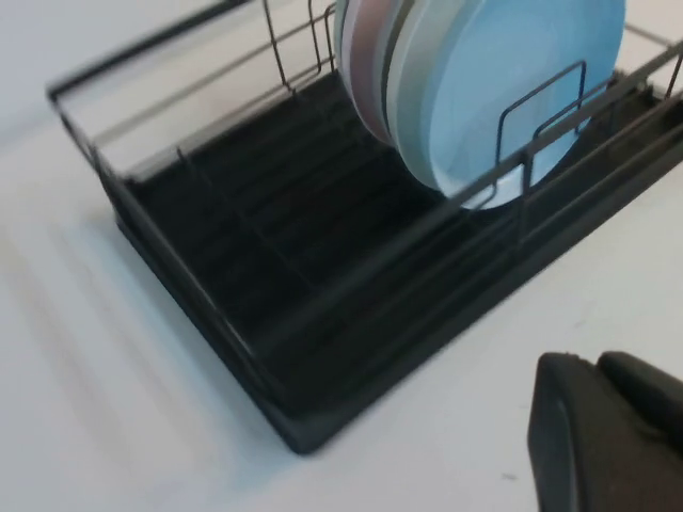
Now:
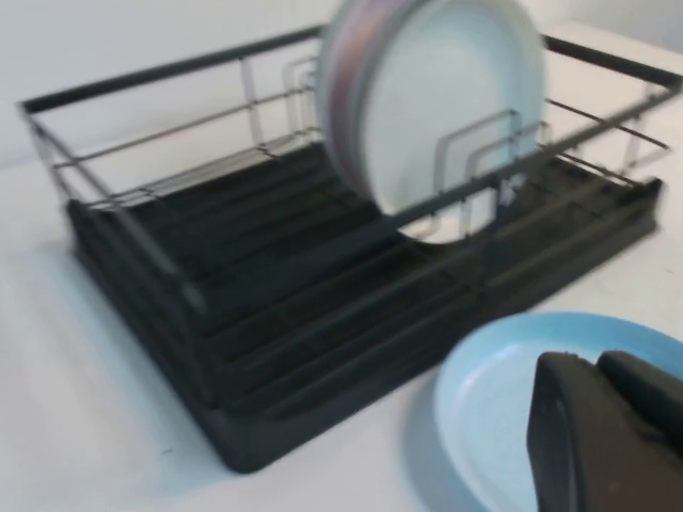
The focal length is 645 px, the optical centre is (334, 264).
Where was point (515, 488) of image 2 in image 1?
hidden
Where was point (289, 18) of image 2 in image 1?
out of view
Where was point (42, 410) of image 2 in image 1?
[127, 408]
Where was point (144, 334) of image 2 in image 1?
[202, 324]
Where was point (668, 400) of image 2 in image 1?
on the gripper
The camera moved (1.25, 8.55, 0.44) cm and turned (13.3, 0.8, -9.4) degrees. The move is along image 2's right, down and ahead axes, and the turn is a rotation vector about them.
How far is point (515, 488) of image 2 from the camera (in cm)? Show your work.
In image 1: hidden, so can't triangulate
Depth by eye ≈ 34.6 cm
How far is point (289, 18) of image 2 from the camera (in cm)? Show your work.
In image 1: out of view, so can't triangulate
Depth by eye ≈ 73.7 cm
